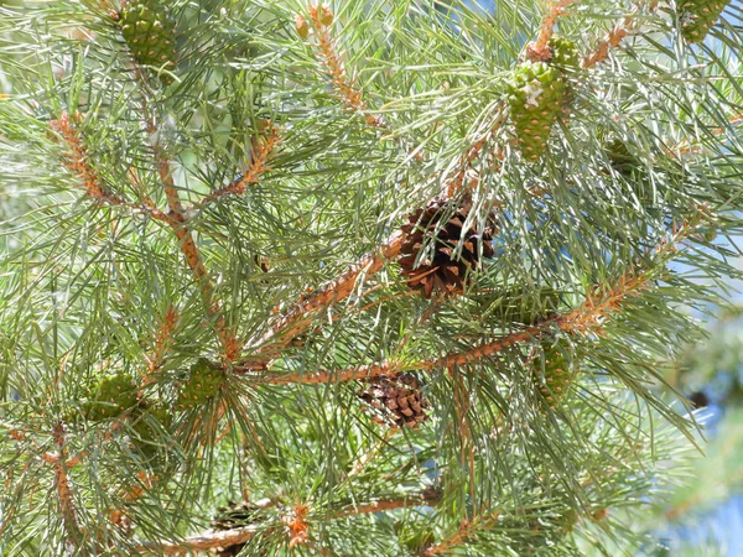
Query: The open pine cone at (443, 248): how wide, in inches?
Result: 1.9 in
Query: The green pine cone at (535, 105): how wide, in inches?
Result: 0.9 in
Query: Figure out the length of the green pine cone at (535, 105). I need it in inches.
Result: 1.6 in
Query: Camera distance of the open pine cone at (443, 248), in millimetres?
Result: 664 mm
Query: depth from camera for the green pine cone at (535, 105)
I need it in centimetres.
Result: 59.0 cm
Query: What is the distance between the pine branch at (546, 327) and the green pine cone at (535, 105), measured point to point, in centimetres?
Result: 13.7 cm
